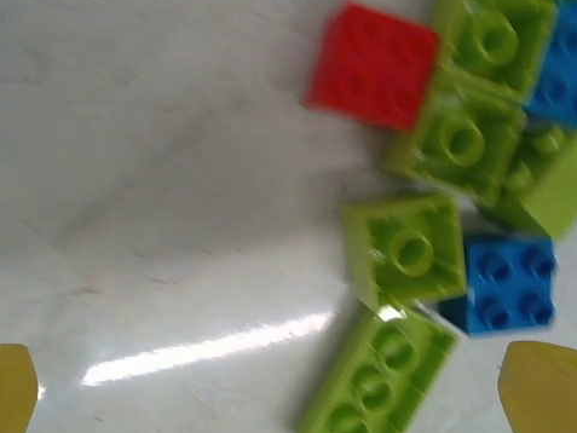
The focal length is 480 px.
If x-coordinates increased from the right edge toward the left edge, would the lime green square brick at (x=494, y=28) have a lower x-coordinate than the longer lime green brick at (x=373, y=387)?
Yes.
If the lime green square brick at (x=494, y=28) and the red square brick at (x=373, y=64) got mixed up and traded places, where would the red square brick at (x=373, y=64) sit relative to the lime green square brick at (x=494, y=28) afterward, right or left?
Right.
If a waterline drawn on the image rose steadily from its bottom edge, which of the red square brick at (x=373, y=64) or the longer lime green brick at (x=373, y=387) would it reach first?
The longer lime green brick.
